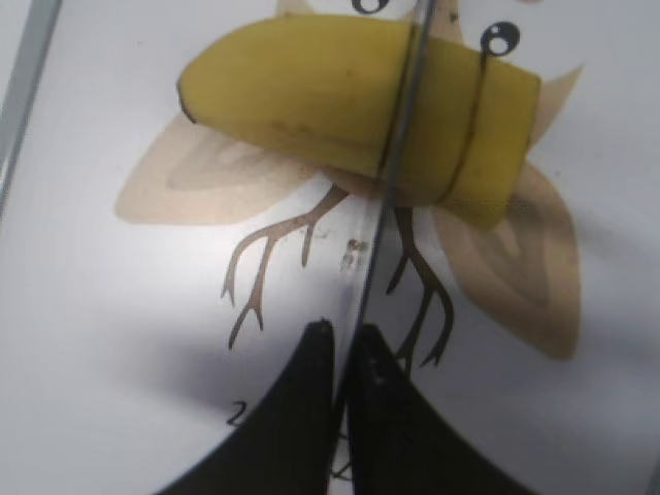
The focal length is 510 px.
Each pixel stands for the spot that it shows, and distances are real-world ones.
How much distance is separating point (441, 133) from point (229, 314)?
3.10 inches

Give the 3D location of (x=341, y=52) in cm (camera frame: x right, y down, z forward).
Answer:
(0.3, -4.5, 12.9)

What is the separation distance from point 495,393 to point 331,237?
6.7 centimetres

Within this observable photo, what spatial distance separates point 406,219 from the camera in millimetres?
147

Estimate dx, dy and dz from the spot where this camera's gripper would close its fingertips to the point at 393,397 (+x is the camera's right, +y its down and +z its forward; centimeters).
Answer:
(0.9, -0.3, -3.2)

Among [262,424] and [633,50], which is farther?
[633,50]

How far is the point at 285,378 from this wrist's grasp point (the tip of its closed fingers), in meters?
0.027

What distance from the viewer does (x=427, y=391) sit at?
8.9cm

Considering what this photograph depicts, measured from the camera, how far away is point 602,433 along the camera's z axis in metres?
0.152

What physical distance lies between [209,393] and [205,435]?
0.080m

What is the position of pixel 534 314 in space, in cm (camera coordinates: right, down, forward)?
(6.0, 2.5, 14.9)

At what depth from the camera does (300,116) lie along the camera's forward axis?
128mm

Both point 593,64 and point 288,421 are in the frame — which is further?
point 593,64

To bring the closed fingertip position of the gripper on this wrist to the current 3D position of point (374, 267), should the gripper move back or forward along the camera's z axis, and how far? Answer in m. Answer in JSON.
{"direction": "forward", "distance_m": 0.028}

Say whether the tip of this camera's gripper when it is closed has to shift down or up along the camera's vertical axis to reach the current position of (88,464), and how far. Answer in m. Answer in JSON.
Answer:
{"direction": "down", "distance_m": 0.038}

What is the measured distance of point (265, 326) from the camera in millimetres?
149

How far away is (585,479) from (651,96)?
0.373 ft

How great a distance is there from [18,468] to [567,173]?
0.184 meters

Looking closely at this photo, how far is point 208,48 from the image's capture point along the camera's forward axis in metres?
0.139

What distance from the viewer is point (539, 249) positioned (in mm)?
148

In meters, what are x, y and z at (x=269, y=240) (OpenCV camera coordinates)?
(-0.018, 0.003, 0.148)

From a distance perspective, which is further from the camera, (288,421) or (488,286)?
(488,286)

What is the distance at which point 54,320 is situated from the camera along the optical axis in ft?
0.490

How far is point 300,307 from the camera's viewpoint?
149 mm

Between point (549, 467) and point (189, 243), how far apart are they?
0.110 m
